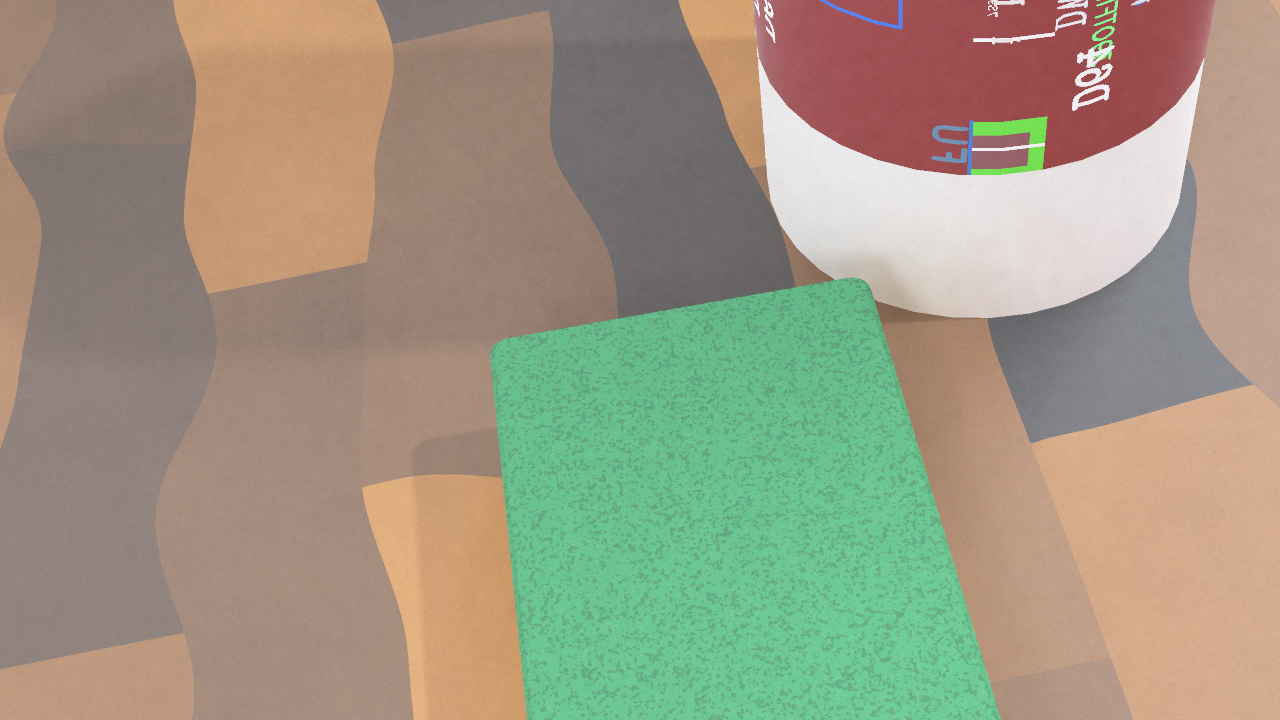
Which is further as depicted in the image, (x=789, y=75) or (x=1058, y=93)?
(x=789, y=75)

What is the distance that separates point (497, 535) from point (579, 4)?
0.511ft

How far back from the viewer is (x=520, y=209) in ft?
1.24

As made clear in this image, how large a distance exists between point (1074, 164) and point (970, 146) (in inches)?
0.82

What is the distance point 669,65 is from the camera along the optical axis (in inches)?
15.90

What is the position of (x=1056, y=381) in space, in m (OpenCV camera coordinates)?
(0.080, 0.004, 0.332)

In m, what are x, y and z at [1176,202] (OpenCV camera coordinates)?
(0.111, -0.032, 0.355)

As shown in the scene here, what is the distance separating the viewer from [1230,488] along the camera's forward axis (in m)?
0.31

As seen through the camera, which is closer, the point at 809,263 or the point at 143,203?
the point at 809,263

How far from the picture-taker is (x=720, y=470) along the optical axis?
0.29m

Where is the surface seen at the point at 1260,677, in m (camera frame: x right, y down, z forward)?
(0.104, 0.053, 0.288)

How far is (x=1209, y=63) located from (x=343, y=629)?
226 millimetres

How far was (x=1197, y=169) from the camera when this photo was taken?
0.36 meters

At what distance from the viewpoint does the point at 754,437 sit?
0.29m

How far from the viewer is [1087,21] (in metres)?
0.29

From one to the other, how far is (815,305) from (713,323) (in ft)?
0.06

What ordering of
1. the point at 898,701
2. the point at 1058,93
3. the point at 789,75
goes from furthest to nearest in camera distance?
1. the point at 789,75
2. the point at 1058,93
3. the point at 898,701

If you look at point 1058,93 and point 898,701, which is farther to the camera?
point 1058,93

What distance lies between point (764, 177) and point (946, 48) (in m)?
0.09

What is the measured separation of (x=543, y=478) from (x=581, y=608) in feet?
0.09

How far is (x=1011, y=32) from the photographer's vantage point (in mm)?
288

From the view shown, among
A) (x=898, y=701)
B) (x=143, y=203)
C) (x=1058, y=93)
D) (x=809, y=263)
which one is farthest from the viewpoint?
(x=143, y=203)

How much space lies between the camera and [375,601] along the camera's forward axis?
0.32 meters
